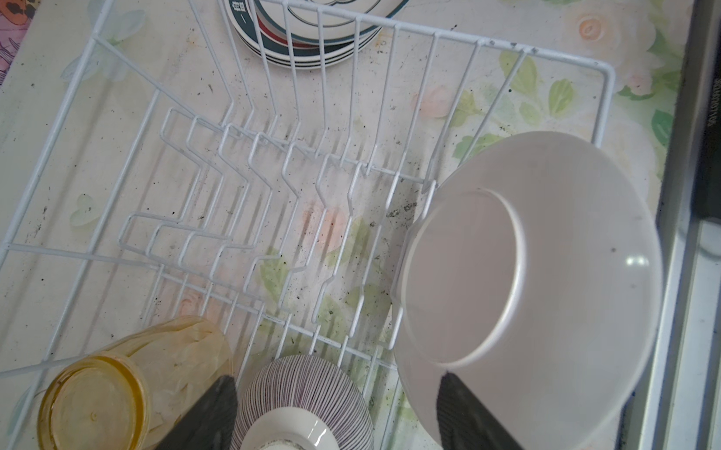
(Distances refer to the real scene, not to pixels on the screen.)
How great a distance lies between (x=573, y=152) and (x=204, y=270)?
294 mm

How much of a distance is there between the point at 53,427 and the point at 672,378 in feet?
1.43

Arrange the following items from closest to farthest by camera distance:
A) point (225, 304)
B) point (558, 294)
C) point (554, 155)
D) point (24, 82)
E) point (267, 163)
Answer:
point (558, 294)
point (554, 155)
point (225, 304)
point (267, 163)
point (24, 82)

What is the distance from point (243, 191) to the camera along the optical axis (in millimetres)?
289

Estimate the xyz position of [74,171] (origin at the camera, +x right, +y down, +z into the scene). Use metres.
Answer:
(-0.313, -0.054, 0.298)

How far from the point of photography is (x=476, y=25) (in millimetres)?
312

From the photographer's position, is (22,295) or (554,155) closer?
(554,155)

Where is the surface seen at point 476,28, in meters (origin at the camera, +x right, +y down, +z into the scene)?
(0.117, -0.188, 0.311)

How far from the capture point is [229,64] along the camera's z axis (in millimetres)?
312

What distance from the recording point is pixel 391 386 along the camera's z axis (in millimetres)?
259

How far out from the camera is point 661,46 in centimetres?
30.2

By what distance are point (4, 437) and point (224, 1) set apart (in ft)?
1.50

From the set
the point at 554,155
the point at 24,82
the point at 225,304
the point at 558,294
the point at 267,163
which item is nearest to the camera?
the point at 558,294

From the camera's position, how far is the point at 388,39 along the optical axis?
310mm

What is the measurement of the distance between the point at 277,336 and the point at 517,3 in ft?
1.28

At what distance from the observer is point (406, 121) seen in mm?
297

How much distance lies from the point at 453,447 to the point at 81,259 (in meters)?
0.37

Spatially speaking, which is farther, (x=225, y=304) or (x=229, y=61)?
(x=229, y=61)

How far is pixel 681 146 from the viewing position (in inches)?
11.34

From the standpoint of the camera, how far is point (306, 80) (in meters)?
0.31

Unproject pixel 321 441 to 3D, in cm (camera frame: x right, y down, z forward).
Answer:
(-2.6, 13.0, 18.7)

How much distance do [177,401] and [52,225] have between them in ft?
0.86
